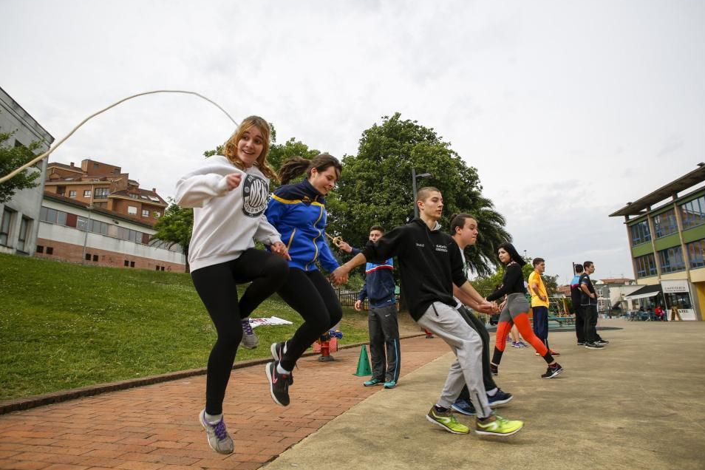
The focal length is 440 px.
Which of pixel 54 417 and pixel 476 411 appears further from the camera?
pixel 54 417

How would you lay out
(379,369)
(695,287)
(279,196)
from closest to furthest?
1. (279,196)
2. (379,369)
3. (695,287)

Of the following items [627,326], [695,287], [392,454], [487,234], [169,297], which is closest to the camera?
[392,454]

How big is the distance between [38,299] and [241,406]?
9.23 meters

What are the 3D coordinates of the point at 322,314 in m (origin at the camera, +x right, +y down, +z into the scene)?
(-0.22, 0.59, 3.23)

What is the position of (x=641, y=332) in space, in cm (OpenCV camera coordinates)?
(1096, 369, 1646)

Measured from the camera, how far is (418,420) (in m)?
3.76

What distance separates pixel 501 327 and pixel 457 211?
62.8 ft

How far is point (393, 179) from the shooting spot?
26952 mm

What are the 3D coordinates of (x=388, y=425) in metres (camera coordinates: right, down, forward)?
(0.30, 1.57, 3.60)

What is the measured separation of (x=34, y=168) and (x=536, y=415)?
24874 millimetres

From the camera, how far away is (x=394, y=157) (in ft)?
90.6

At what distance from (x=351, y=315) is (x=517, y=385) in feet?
63.2

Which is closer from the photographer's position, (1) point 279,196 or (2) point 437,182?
(1) point 279,196

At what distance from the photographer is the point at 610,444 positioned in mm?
2937

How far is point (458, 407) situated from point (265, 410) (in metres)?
1.88

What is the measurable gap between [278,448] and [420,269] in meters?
1.77

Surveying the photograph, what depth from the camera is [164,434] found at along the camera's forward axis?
3.52m

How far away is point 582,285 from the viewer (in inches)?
390

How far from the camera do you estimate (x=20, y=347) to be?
7.03 meters

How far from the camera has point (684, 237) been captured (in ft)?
137

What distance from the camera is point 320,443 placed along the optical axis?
307 centimetres

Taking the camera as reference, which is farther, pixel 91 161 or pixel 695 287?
pixel 91 161
